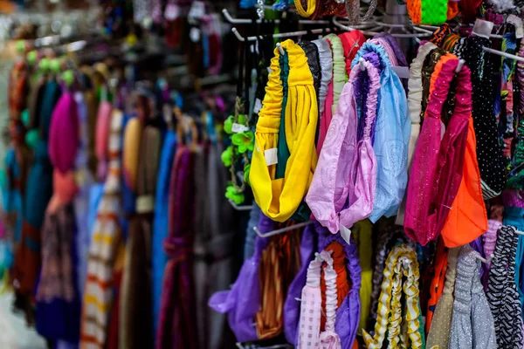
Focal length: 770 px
Measure the width of the yellow scarf at (295, 138) from the image.
(A) 33.1 centimetres
(B) 16.0 centimetres
(C) 7.7 centimetres
=> C
How far are the hanging textile bundle at (437, 155) and the yellow scarf at (295, 138) from each other?
(A) 18.9 centimetres
(B) 34.0 centimetres
=> A
I want to know how far the light blue scarf at (389, 136) is from the purple scarf at (244, 291).
(A) 37.8 centimetres
(B) 68.3 centimetres
(C) 20.9 centimetres
(D) 11.5 centimetres
=> A
Check the length of the hanging textile bundle at (437, 155).
(A) 24.2 centimetres
(B) 48.0 centimetres
=> A
How long is the light blue scarf at (389, 136) from one end to the other?
(A) 21.6 centimetres
(B) 13.2 centimetres
=> A
What's the span of the yellow scarf at (295, 138) along its longest direction?
(A) 37.9 centimetres
(B) 23.8 centimetres
=> B
